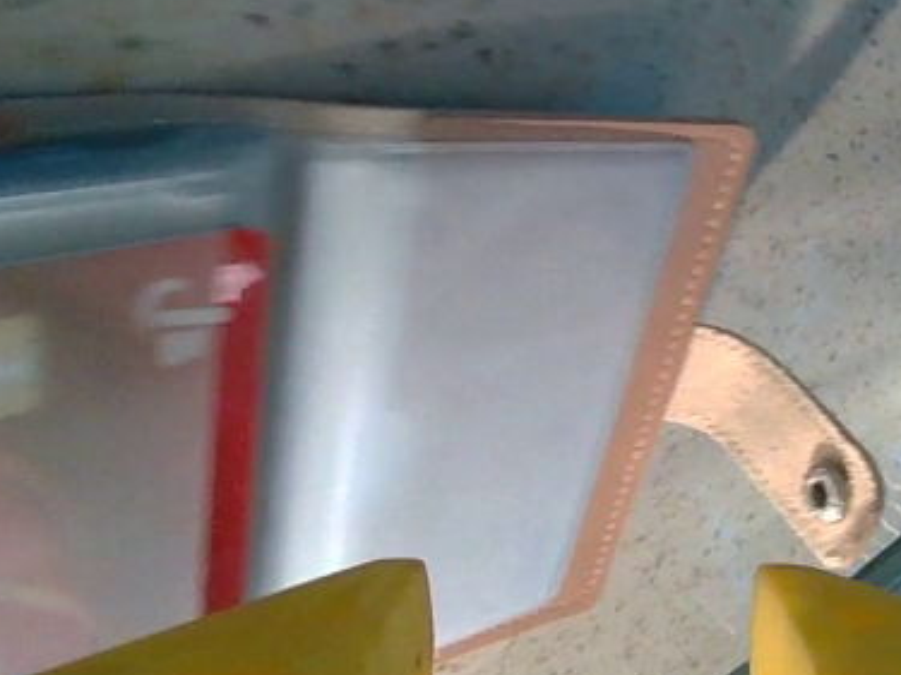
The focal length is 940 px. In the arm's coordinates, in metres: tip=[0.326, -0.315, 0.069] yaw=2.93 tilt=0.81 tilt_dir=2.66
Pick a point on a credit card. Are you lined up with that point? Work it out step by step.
Credit card: pixel (27, 416)
Going straight down, the gripper lands at: (337, 383)
Offset right in the picture ≈ -0.033 m
Offset up in the picture ≈ 0.019 m (measured in the arm's xy plane; from this camera angle, the point appears below the landing spot)
Picture right, in the arm's axes = (cos(yaw), sin(yaw)) = (cos(2.93), sin(2.93)) = (-0.978, 0.210)
Picture up, in the arm's axes = (-sin(yaw), cos(yaw)) = (-0.210, -0.978)
Move = offset right × picture right + offset up × picture up = -0.033 × (-0.978, 0.210) + 0.019 × (-0.210, -0.978) = (0.028, -0.026) m
New position = tip + move = (0.326, -0.315) + (0.028, -0.026) = (0.354, -0.341) m
Distance to move = √(0.028² + (-0.026)²) = 0.038 m
Lined up (within 0.02 m)? 0.038 ≥ 0.02, so no
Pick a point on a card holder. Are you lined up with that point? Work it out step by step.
Card holder: pixel (484, 368)
Going straight down, the gripper lands at: (337, 383)
Offset right in the picture ≈ 0.022 m
Offset up in the picture ≈ -0.013 m
Picture right, in the arm's axes = (cos(yaw), sin(yaw)) = (cos(2.93), sin(2.93)) = (-0.978, 0.210)
Picture up, in the arm's axes = (-sin(yaw), cos(yaw)) = (-0.210, -0.978)
Move = offset right × picture right + offset up × picture up = 0.022 × (-0.978, 0.210) + (-0.013) × (-0.210, -0.978) = (-0.019, 0.017) m
New position = tip + move = (0.326, -0.315) + (-0.019, 0.017) = (0.307, -0.298) m
Distance to move = √((-0.019)² + 0.017²) = 0.025 m
Lined up (within 0.02 m)? 0.025 ≥ 0.02, so no
